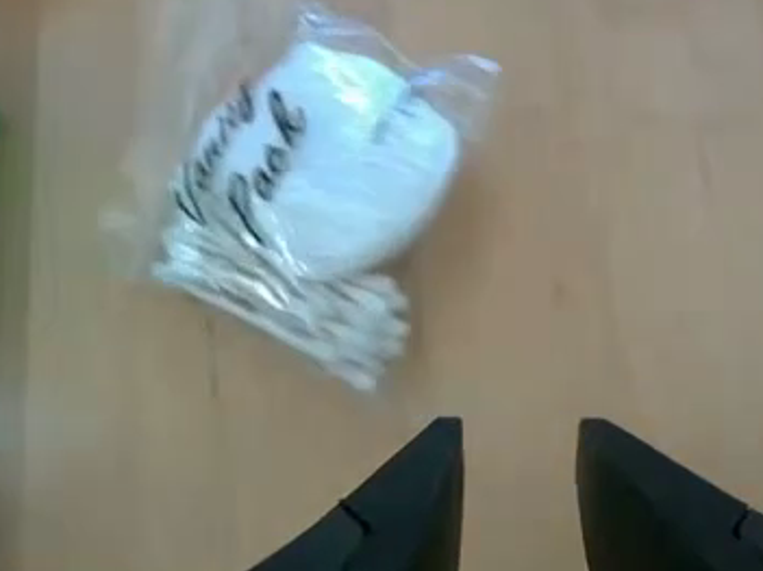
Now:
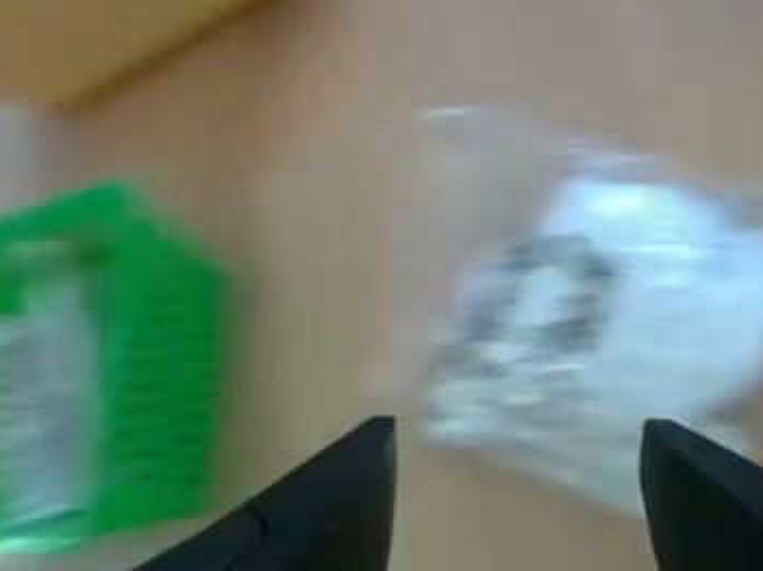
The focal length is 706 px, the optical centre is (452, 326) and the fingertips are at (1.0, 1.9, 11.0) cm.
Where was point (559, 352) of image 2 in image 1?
[259, 201]
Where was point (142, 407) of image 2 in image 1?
out of view
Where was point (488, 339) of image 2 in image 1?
[205, 186]
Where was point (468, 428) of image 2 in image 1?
[184, 272]
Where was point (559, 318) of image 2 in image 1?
[261, 168]
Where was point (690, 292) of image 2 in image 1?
[364, 150]
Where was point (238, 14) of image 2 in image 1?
out of view
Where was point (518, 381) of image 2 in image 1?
[226, 228]
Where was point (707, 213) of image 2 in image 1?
[395, 81]
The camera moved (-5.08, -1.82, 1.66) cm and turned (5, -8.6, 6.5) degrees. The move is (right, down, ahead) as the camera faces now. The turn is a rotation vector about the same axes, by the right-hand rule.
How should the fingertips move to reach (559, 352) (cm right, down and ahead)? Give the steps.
Match in image 1: (259, 201)
Lens distortion: small
With the camera's turn undone = (259, 201) rotated by (-5, 8.6, -6.5) degrees = (362, 282)
Parallax in x = 362 - 559 = -197 px
Pixels from centre = 362 - 452 = -90 px
Depth = (focal length * move right - pixels from centre * move ahead) / parallax = (706 * (-5.08) - (-90) * 1.66) / (-197) = (-3586.48 - (-149.4)) / (-197) = -3437.08 / (-197) = 17.4 cm
Right of the camera = (x - centre x) * depth / focal length = (559 - 452) * 17.4 / 706 = 2.6 cm
Down from the camera = (y - centre y) * depth / focal length = (352 - 326) * 17.4 / 706 = 0.6 cm
From the fingertips = (right, down, depth) - fingertips = (2.6, 0.6, 17.4) - (1.0, 1.9, 11.0) = (1.6, -1.3, 6.4) cm
Is that point where the fingertips would close? no
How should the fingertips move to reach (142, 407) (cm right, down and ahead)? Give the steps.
Match in image 1: out of view, so can't triangulate
Depth ~ 21.5 cm
Right of the camera = (x - centre x) * depth / focal length = (142 - 452) * 21.5 / 706 = -9.4 cm
Down from the camera = (y - centre y) * depth / focal length = (407 - 326) * 21.5 / 706 = 2.5 cm
From the fingertips = (right, down, depth) - fingertips = (-9.4, 2.5, 21.5) - (1.0, 1.9, 11.0) = (-10.4, 0.6, 10.5) cm
Is that point where the fingertips would close? no
